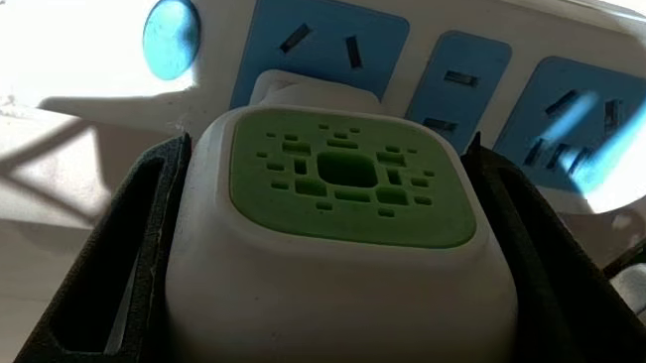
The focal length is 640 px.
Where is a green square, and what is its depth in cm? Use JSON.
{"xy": [337, 177], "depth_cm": 9.0}
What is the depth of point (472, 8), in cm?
13.1
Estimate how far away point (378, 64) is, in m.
0.135
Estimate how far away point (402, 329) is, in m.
0.074
